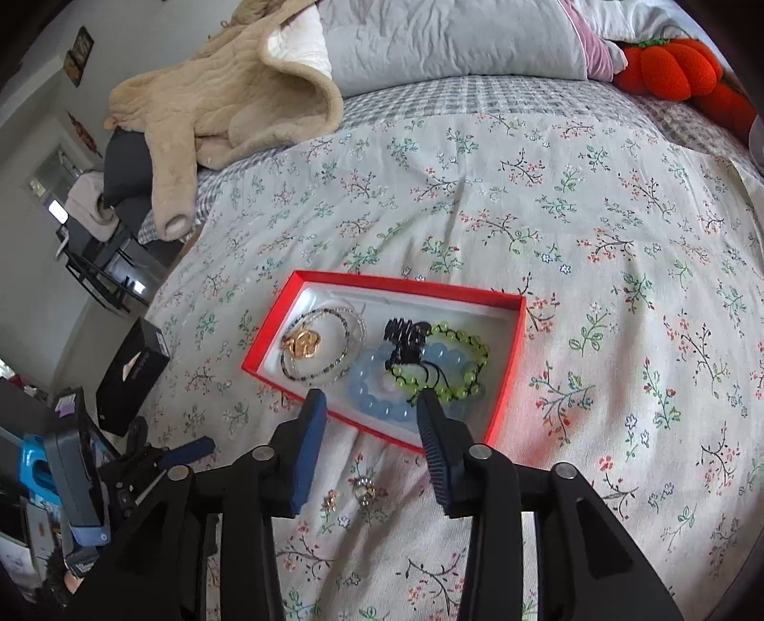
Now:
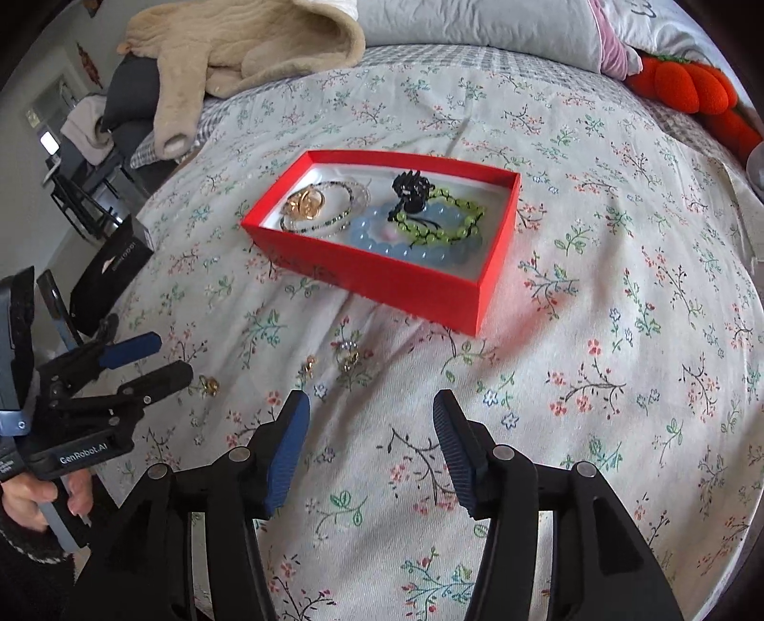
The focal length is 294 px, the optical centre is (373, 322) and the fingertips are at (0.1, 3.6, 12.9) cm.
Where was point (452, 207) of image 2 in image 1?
[453, 347]
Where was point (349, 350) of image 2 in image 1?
[366, 487]
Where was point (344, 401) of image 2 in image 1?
[365, 534]
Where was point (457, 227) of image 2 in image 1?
[459, 374]
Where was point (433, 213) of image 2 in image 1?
[433, 356]
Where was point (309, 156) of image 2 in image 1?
[299, 276]
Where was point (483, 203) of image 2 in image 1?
[487, 338]
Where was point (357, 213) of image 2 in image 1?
[355, 355]
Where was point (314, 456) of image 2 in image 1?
[343, 579]
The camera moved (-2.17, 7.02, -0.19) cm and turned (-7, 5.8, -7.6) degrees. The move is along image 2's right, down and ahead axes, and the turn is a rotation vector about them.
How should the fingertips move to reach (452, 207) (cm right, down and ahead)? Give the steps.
Match in image 1: (453, 347)
Lens distortion: too large to triangulate
Estimated depth ~ 16.7 cm
Right of the camera ~ 4.9 cm
Down from the camera ~ -7.1 cm
Offset = (right, down, depth) - fingertips = (4.9, -7.1, 16.7) - (0.1, 3.6, 12.9) = (4.8, -10.7, 3.8) cm
Between the fingers? no
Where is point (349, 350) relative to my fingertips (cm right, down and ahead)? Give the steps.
Match in image 1: (366, 487)
Lens distortion: too large to triangulate
Estimated depth ~ 19.3 cm
Right of the camera = (x - centre x) * depth / focal length = (349 - 373) * 19.3 / 294 = -1.6 cm
Down from the camera = (y - centre y) * depth / focal length = (350 - 322) * 19.3 / 294 = 1.8 cm
Offset = (right, down, depth) - fingertips = (-1.6, 1.8, 19.3) - (0.1, 3.6, 12.9) = (-1.7, -1.8, 6.4) cm
Between the fingers? no
